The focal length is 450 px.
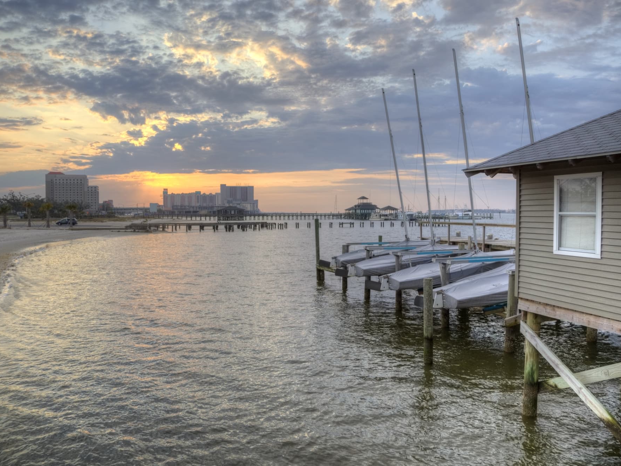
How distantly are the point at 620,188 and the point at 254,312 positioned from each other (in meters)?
14.8

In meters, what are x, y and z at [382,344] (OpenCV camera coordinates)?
(2.33, 3.62, 14.50)

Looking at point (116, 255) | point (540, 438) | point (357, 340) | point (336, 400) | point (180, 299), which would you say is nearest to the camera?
point (540, 438)

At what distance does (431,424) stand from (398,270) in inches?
413

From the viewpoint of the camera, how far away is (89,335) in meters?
15.4

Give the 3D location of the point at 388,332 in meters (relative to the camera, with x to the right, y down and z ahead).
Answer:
(2.77, 3.55, 15.92)

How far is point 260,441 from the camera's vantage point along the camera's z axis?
27.7 ft

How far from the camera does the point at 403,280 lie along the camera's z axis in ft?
55.0

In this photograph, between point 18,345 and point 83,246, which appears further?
point 83,246

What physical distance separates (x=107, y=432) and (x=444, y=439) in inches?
256

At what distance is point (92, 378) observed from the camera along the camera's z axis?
11488 mm

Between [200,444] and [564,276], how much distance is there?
24.4 ft

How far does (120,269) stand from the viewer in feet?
110

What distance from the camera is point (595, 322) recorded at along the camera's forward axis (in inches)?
308

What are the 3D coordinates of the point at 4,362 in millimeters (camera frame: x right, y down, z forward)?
(-8537, 3610, 12427)

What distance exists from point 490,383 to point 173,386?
785 cm

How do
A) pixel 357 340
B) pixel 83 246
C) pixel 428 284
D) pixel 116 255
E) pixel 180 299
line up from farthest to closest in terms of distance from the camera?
1. pixel 83 246
2. pixel 116 255
3. pixel 180 299
4. pixel 357 340
5. pixel 428 284

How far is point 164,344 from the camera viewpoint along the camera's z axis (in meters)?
14.5

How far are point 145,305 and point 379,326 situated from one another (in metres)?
11.0

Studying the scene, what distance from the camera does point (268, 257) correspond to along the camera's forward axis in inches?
1680

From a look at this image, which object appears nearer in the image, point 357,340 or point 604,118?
point 604,118

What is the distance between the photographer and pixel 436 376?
38.1 feet
